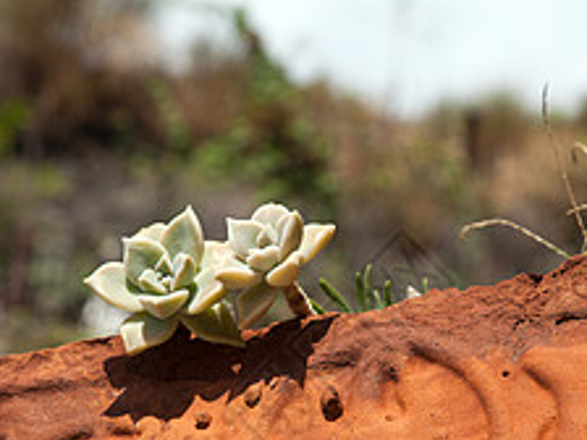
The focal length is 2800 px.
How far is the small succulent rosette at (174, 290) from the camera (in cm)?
99.9
